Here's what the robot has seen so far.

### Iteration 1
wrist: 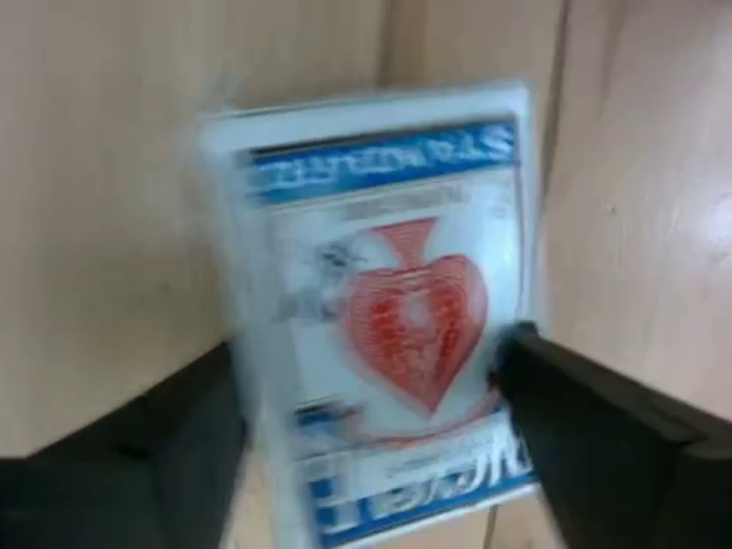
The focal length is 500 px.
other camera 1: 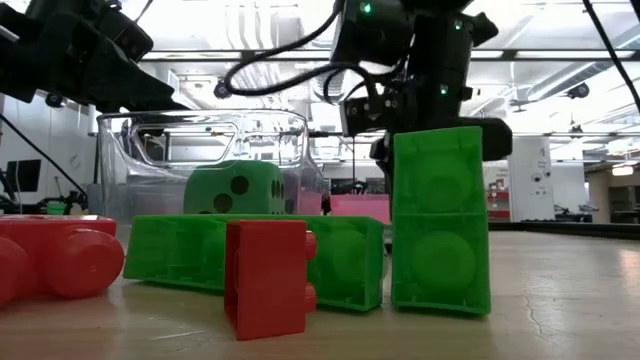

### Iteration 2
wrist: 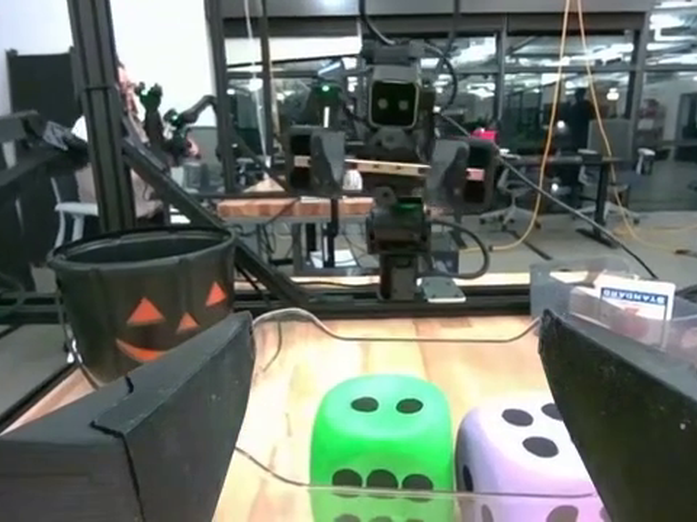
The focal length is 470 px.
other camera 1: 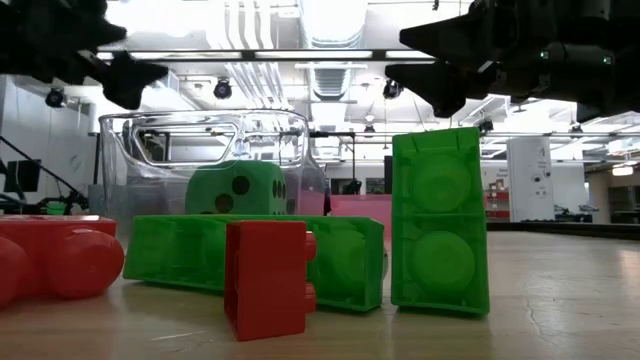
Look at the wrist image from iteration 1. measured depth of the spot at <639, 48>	12.2 centimeters.
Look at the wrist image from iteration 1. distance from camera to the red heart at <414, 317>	9.6 centimeters.

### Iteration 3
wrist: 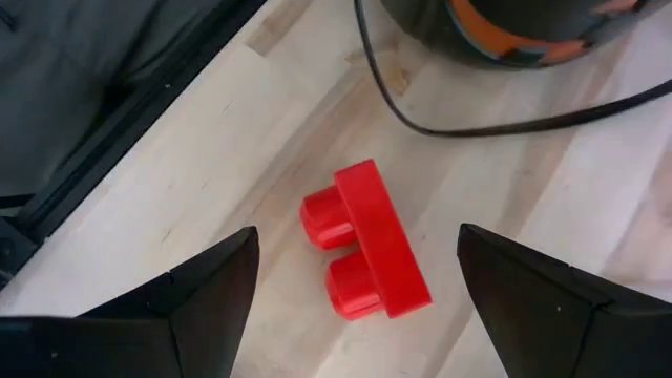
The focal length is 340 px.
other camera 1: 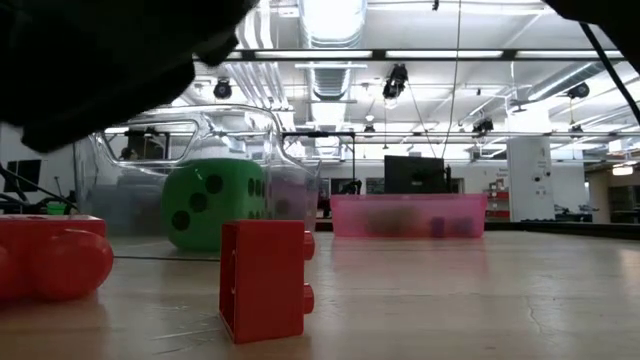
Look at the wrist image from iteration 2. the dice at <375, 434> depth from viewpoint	26.3 centimeters.
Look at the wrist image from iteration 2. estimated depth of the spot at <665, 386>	6.7 centimeters.
